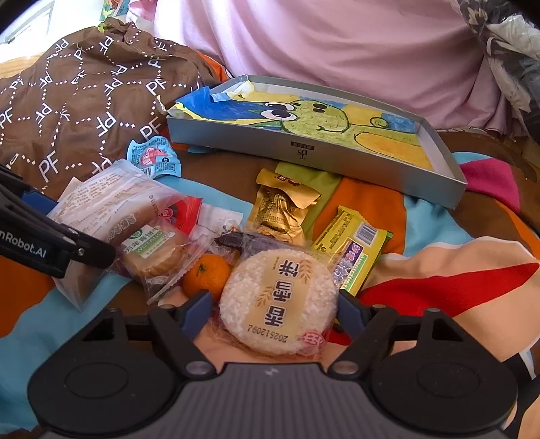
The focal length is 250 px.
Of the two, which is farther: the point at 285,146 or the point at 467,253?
the point at 285,146

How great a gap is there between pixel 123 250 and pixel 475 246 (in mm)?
283

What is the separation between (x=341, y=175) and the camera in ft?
0.83

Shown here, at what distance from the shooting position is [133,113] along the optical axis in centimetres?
27.3

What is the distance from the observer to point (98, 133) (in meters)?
0.24

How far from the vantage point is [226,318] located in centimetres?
12.4

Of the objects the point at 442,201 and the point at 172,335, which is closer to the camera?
the point at 172,335

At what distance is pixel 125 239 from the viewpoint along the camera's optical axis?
16.1 cm

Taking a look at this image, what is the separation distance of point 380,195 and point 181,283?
0.655 feet

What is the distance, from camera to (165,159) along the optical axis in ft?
0.80

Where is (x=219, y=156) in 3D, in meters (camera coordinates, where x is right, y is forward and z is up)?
(-0.059, 0.266, 0.087)

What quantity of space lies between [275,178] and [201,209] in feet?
0.25

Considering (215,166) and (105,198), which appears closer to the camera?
(105,198)

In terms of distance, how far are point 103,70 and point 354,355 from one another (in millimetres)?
489

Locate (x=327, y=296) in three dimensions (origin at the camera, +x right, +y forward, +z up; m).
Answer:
(0.029, 0.127, -0.033)

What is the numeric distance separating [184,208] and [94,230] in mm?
82

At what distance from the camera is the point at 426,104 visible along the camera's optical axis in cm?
38.0

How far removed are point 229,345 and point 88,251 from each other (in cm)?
9.5

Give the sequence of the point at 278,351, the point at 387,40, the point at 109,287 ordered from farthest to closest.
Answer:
the point at 387,40 > the point at 109,287 > the point at 278,351

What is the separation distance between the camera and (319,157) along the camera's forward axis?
235 millimetres

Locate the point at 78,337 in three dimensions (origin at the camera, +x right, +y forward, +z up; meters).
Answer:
(-0.064, 0.059, -0.034)

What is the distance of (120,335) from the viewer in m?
0.07

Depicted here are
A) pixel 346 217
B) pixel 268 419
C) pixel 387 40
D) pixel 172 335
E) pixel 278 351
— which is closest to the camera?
pixel 268 419
